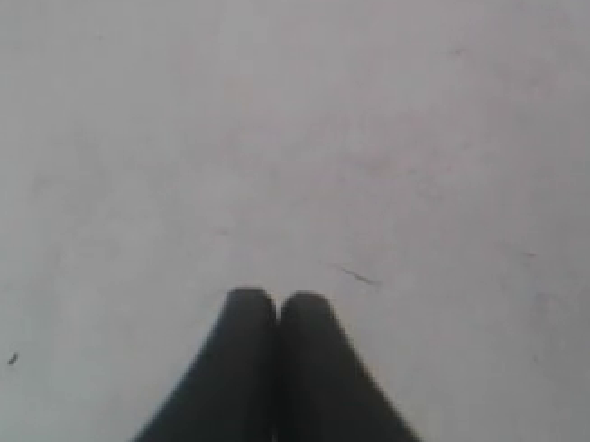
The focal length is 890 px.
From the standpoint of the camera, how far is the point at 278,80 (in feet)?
0.647

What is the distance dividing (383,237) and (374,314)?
0.65 inches

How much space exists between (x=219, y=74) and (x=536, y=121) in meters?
0.070

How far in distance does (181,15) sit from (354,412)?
13.3 centimetres

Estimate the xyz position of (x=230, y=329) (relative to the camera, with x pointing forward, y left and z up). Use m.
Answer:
(0.105, 0.008, -0.012)

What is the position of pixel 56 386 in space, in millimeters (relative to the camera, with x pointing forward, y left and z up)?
(202, 53, -36)

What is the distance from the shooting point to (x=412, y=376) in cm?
19.1

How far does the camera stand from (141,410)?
199 mm

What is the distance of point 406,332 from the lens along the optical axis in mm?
192

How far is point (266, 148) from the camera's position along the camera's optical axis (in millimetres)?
197

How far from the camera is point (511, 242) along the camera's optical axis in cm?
18.9

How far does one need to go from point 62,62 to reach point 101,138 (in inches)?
0.82

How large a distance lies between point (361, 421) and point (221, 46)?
0.420 feet

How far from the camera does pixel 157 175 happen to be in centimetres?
20.0

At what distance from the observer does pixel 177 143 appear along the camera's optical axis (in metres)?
0.200

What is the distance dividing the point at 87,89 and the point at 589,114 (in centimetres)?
11.1

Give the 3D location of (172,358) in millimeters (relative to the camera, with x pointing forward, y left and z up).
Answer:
(198, 27, -30)

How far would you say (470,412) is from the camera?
0.189 meters
